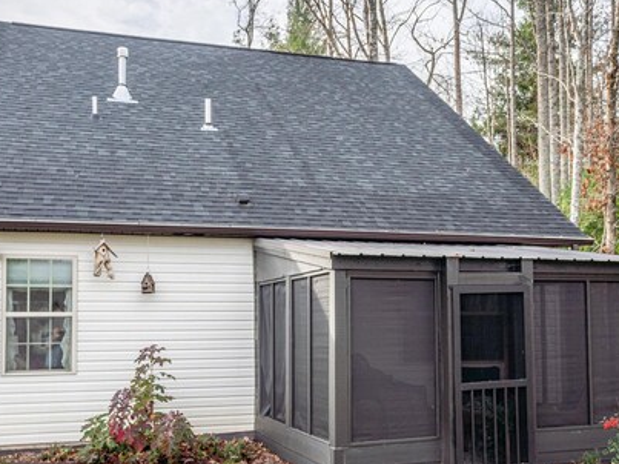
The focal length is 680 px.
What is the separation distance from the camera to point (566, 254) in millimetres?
7833

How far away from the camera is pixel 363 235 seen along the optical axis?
8.98 meters

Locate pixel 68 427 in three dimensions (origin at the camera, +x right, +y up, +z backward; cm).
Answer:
(-282, -229, -787)

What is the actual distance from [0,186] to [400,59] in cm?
1613

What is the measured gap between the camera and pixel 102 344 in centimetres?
808

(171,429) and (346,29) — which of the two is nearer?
(171,429)

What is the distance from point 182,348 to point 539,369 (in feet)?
13.9

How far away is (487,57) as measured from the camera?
2310 centimetres

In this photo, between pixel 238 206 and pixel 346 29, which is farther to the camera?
pixel 346 29

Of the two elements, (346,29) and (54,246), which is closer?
(54,246)

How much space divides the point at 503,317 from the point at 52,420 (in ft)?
17.1

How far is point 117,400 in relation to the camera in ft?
24.2

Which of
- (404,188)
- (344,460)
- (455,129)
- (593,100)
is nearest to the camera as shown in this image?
(344,460)

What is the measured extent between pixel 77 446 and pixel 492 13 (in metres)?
18.0

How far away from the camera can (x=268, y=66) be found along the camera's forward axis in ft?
42.8

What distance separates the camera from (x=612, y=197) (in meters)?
11.5

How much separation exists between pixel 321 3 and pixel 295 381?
54.6 feet

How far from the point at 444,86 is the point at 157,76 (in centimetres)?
1321

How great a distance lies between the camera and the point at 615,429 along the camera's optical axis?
24.2 feet

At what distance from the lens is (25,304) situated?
311 inches

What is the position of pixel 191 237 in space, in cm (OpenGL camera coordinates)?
(-148, -7, -855)

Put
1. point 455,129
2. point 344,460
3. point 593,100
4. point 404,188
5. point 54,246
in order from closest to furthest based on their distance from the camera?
1. point 344,460
2. point 54,246
3. point 404,188
4. point 455,129
5. point 593,100

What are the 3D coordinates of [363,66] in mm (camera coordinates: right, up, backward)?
(1089, 3313, -13951)
